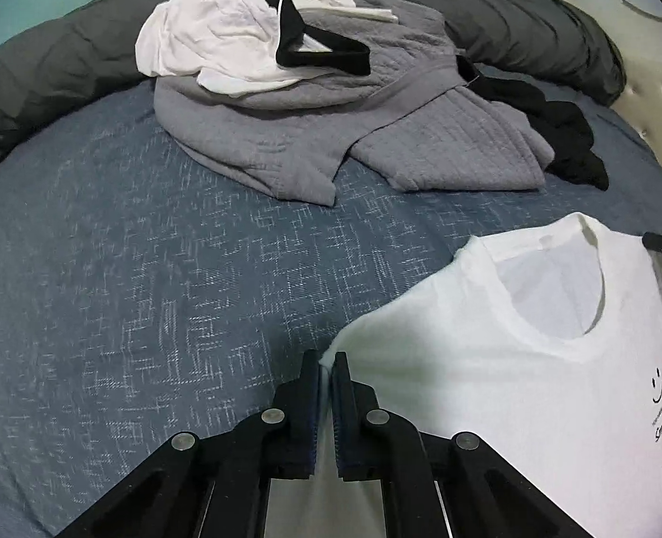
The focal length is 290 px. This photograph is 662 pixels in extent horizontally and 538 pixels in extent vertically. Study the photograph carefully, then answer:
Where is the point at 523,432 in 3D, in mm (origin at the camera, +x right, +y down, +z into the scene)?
(113, 93, 122)

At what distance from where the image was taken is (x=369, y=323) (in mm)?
149

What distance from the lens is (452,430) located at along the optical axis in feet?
0.40

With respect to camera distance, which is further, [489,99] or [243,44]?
[489,99]

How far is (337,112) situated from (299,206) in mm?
108

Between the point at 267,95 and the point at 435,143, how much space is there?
157 mm

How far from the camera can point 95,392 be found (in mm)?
121

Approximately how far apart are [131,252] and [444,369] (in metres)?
0.21

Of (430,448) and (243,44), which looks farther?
(243,44)

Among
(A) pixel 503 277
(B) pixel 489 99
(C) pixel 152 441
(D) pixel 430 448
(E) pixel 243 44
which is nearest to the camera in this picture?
(D) pixel 430 448

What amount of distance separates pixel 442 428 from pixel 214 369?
0.12 meters

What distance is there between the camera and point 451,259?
0.641 feet

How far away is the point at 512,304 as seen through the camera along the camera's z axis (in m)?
0.17

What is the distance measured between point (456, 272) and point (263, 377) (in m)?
0.13

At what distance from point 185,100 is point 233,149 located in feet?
0.36

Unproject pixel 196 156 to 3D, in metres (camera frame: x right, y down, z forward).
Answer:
(-0.115, -0.098, 0.219)

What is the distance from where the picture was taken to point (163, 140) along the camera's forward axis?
9.30 inches

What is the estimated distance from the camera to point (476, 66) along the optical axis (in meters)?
0.42

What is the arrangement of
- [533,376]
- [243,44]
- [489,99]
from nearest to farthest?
1. [533,376]
2. [243,44]
3. [489,99]

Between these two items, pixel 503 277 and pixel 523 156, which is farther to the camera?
pixel 523 156

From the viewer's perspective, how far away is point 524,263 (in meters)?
0.19

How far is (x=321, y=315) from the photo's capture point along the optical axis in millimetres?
164

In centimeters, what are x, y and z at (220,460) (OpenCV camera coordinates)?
(-2.9, 5.1, 6.1)
